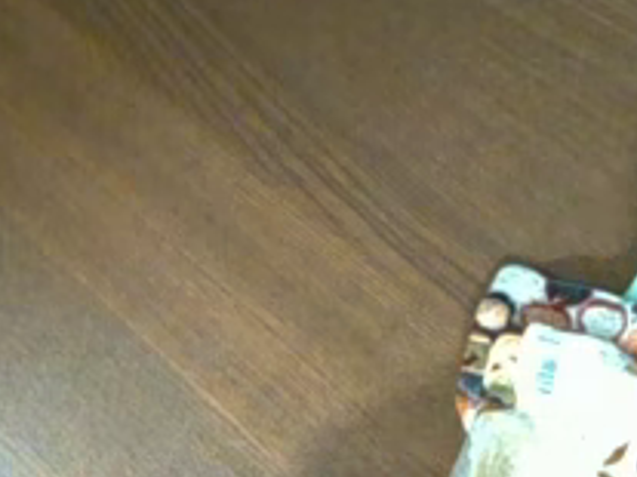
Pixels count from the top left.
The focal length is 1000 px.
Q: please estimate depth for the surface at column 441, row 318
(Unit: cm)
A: The surface at column 441, row 318 sits about 46.8 centimetres away.
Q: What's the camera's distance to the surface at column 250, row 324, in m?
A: Estimated at 0.480 metres.
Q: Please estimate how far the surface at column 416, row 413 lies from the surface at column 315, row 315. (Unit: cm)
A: It's about 6.5 centimetres.
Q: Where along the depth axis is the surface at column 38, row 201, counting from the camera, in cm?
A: Maybe 52.0 centimetres.
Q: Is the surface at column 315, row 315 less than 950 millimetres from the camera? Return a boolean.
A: True
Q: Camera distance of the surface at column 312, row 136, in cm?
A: Looks like 51.0 centimetres.
